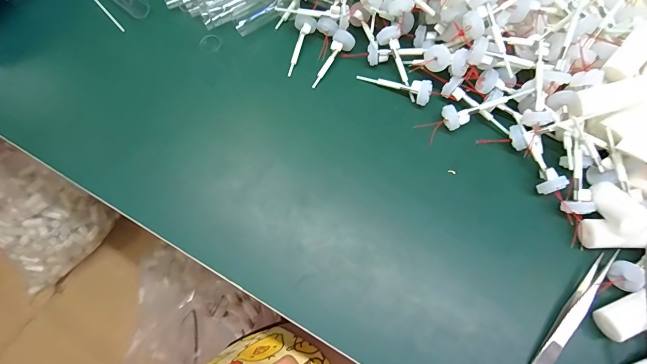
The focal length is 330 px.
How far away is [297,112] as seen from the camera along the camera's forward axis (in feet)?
1.00

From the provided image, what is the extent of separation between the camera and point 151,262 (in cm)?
85.6

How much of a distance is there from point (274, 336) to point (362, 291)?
0.913ft

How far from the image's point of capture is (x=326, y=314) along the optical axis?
241 millimetres

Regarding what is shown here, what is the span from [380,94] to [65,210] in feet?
3.01

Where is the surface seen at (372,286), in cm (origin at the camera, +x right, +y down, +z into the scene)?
(3.6, 7.7, 24.5)

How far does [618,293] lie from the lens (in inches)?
9.23

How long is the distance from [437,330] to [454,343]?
0.53 inches

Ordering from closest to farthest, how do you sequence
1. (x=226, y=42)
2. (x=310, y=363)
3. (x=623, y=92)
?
(x=623, y=92), (x=226, y=42), (x=310, y=363)

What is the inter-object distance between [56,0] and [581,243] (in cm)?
54.4

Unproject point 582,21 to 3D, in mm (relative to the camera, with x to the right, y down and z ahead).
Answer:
(194, -120, 249)

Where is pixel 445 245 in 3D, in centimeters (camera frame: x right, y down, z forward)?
(9.3, 4.9, 25.4)

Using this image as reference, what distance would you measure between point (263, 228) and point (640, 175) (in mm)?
287

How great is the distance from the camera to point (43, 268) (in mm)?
918

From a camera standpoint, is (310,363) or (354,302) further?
(310,363)

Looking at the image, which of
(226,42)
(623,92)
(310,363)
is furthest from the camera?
(310,363)

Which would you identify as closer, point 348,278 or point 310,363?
point 348,278

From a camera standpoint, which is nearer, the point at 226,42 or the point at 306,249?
the point at 306,249

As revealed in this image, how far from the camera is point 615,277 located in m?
0.23

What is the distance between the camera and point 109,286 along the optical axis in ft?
3.38

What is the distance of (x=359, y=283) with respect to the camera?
0.809 feet

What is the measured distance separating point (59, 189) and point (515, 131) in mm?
989

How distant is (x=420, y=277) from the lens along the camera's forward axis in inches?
9.69
